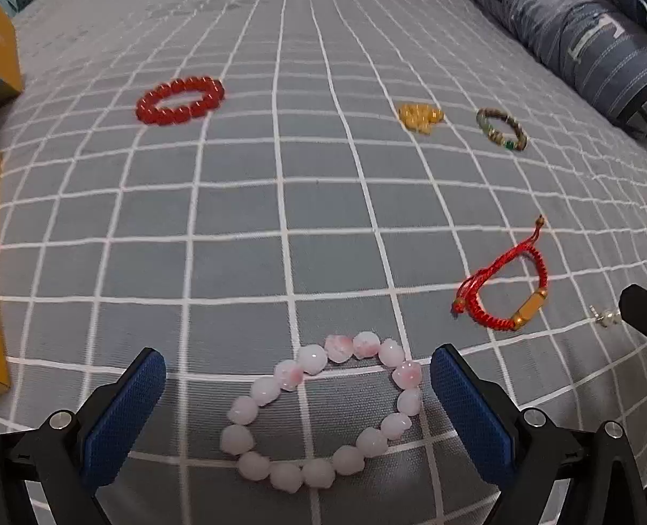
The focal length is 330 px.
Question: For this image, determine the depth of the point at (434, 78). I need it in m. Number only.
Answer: 0.313

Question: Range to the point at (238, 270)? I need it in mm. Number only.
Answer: 157

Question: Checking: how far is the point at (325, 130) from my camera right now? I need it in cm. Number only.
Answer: 22.1

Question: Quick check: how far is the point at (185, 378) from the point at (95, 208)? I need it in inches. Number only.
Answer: 4.8

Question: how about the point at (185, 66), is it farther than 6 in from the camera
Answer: yes

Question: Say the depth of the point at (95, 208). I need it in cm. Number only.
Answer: 16.4

